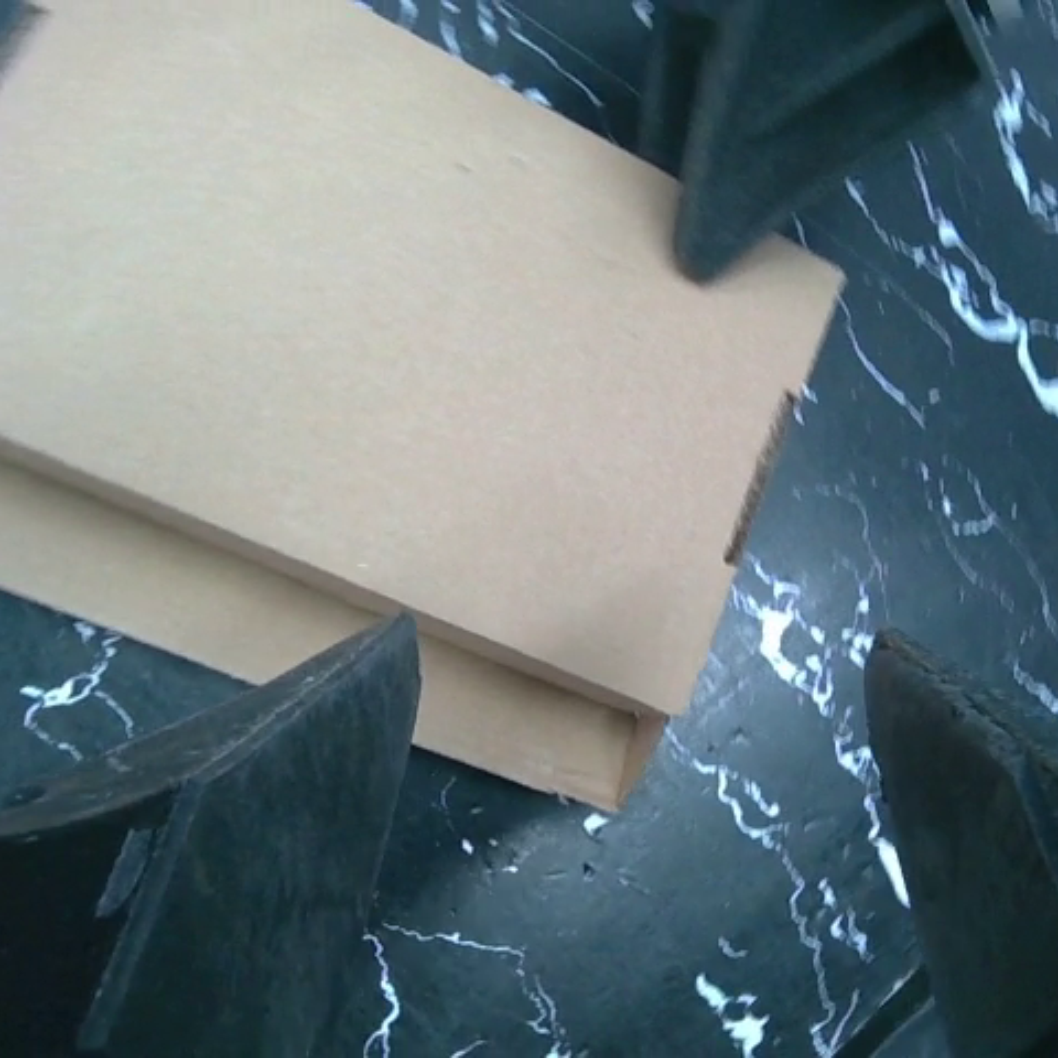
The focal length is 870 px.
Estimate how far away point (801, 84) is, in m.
0.19
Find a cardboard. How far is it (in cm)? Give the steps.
Location: (307, 296)
Edges: (265, 565), (473, 71)
Apparent size = sqrt((473 - 265)^2 + (565 - 71)^2) = 536 px
Physical size ≈ 13.1 cm
Distance = focal length * physical size / apparent size = 870 * 13.1 / 536 = 21.3 cm
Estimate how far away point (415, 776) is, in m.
0.22
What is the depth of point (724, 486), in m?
0.21
